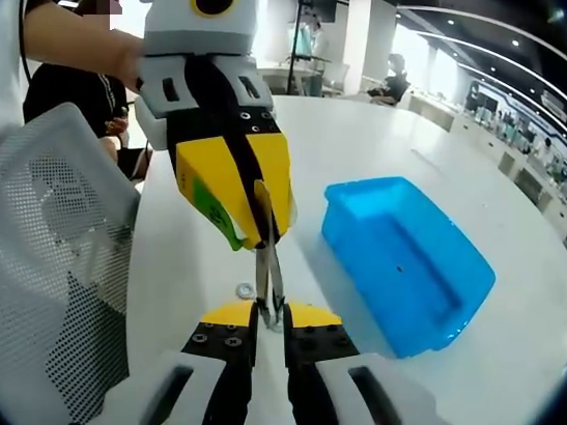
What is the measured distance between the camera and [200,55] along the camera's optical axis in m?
0.11

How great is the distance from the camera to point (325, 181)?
0.30m

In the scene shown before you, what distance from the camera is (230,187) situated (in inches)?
3.15

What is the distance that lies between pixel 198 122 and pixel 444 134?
3.437 ft

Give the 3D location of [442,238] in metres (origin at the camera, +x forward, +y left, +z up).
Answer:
(0.191, -0.171, -0.030)

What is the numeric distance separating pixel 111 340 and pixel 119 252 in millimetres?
98

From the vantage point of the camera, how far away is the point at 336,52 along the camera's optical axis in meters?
3.29

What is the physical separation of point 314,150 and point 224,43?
11.27 inches

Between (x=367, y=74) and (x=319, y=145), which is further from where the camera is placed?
(x=367, y=74)

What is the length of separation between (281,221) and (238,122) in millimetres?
51

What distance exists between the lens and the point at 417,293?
0.567ft

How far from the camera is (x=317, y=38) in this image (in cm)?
152.0

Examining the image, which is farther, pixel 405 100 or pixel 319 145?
pixel 405 100

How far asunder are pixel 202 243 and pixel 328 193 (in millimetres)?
126

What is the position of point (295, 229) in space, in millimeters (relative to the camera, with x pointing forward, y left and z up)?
(227, -13, -18)

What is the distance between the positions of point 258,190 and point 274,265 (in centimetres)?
3.3

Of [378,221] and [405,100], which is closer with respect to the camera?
[378,221]

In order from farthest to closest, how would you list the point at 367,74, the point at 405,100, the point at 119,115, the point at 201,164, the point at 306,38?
1. the point at 367,74
2. the point at 405,100
3. the point at 306,38
4. the point at 119,115
5. the point at 201,164

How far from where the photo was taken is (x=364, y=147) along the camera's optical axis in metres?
0.42

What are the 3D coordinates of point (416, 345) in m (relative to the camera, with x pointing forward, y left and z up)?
(0.112, -0.094, -0.094)

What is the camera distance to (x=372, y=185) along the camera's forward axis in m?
0.22

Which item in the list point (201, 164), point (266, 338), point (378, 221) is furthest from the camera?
point (378, 221)

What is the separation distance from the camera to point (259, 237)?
0.260ft
